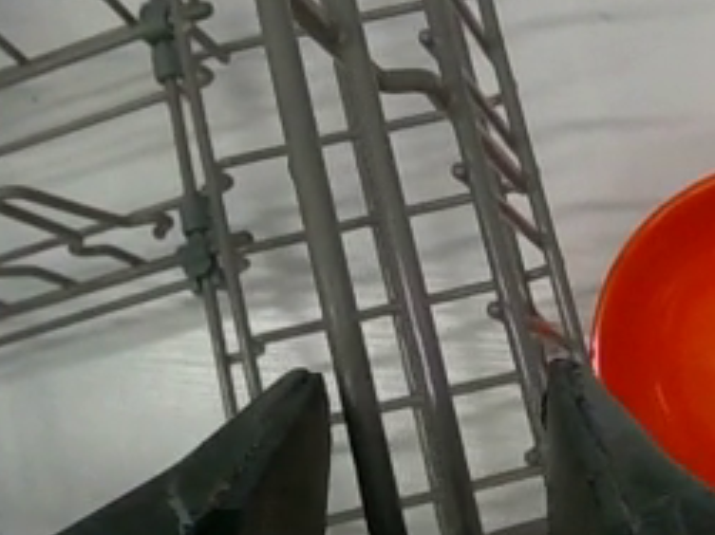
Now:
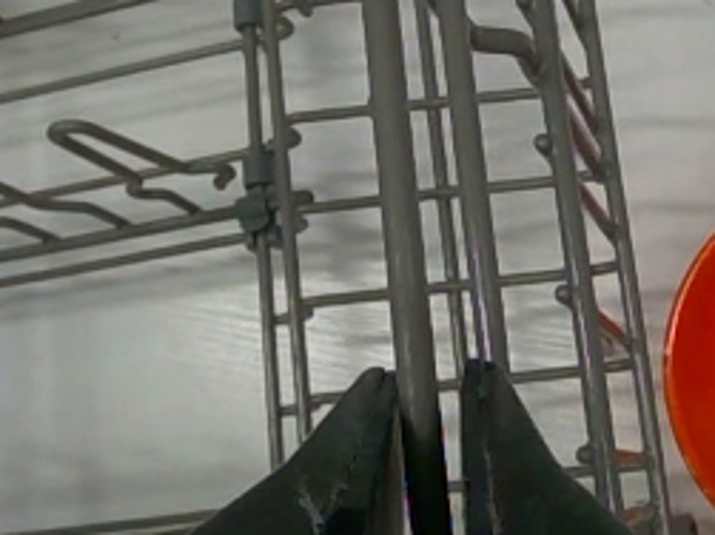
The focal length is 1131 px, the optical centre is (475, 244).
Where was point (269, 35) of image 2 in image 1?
[190, 84]
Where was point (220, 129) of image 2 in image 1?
[154, 180]
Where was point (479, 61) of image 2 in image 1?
[387, 98]
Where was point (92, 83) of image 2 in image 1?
[23, 149]
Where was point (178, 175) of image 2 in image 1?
[117, 229]
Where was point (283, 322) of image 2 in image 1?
[236, 361]
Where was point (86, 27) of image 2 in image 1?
[10, 93]
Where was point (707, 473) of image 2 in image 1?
hidden
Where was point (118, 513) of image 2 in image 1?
out of view
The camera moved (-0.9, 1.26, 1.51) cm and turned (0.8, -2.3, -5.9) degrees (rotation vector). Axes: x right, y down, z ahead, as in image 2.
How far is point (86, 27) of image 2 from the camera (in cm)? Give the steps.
Match in image 1: (10, 93)
Lens distortion: small
Without the rotation = (10, 93) rotated by (-0.8, 2.3, 5.9) degrees = (80, 67)
Parallax in y = 67 - 27 = 40 px
Pixels from centre = 67 - 244 = -177 px
Depth = (focal length × move down - pixels from centre × move ahead) / parallax = (1131 × 1.26 - (-177) × 1.51) / 40 = (1425.06 - (-267.27)) / 40 = 1692.33 / 40 = 42.3 cm
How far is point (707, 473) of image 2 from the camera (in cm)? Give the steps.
Match in image 1: hidden, so can't triangulate
Depth by eye ≈ 30.1 cm
